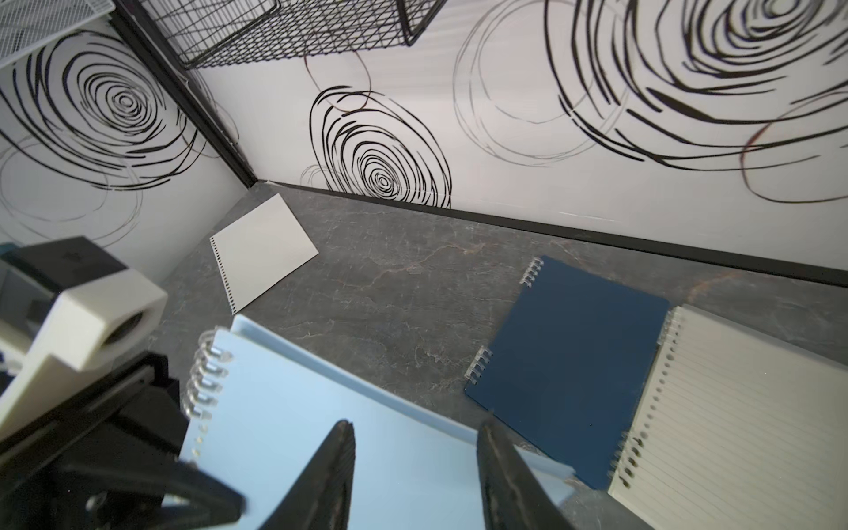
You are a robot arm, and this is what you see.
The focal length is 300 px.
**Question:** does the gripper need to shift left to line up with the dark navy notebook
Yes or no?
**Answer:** no

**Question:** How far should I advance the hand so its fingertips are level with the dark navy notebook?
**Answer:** about 203 millimeters

